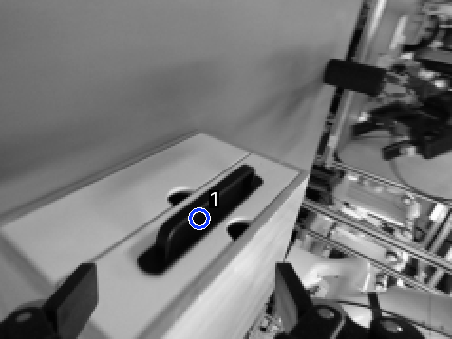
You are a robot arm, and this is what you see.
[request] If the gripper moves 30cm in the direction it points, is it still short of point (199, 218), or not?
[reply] No.
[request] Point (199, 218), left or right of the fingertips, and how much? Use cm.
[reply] That's 0.4cm right.
